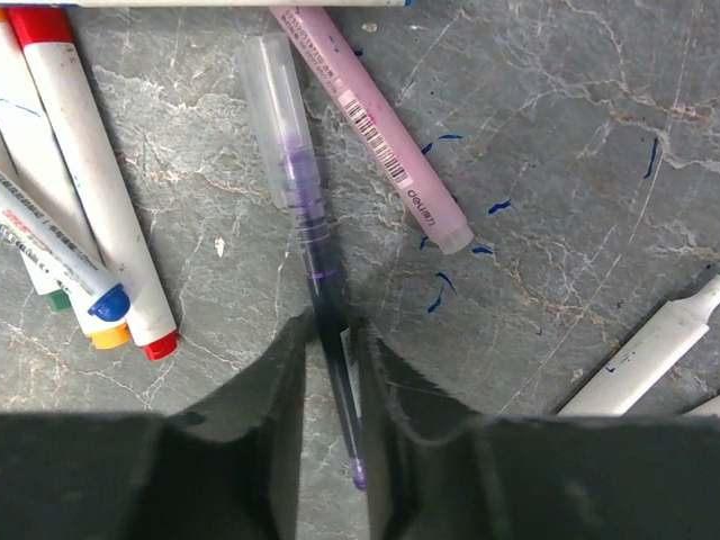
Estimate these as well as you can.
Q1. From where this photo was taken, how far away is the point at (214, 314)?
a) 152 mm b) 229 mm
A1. a)

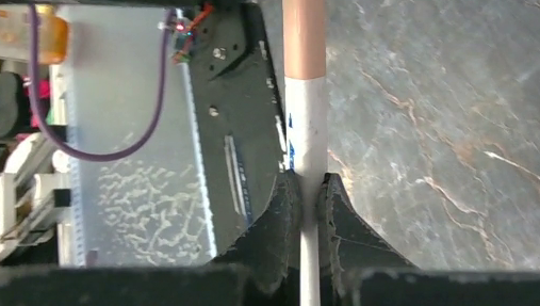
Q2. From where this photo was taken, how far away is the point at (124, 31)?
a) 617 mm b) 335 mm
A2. a)

